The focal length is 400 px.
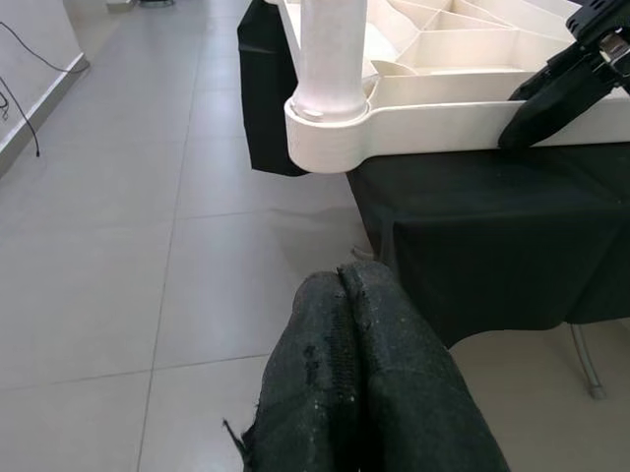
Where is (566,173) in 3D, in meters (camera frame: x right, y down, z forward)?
(0.198, -0.052, 0.314)

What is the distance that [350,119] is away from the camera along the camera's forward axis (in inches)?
11.80

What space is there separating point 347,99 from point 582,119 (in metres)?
0.20

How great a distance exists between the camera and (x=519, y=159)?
0.33 m

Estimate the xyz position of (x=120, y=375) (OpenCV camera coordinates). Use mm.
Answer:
(-431, 300, 868)

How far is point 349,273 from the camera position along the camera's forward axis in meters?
0.08

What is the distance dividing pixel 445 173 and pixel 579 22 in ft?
0.46

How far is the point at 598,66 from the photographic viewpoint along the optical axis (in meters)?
0.27

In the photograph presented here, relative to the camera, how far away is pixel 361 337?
0.224ft

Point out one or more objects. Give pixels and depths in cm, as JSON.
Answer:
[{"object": "metal leg", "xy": [586, 359], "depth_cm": 85.9}]

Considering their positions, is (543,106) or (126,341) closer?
(543,106)

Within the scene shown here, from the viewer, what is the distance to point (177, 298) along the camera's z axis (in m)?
1.01

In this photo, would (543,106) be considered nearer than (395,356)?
No

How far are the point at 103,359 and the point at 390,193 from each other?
0.86m

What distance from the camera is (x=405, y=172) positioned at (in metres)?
0.31

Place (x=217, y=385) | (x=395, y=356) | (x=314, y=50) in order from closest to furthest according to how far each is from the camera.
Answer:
(x=395, y=356) → (x=314, y=50) → (x=217, y=385)

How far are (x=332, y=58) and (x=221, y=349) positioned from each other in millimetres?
781

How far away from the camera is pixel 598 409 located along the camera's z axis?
32.15 inches
